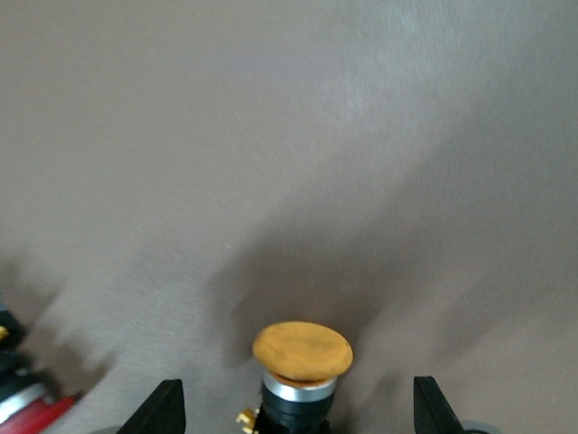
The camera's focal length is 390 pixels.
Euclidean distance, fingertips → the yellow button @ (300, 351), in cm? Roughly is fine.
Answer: 3
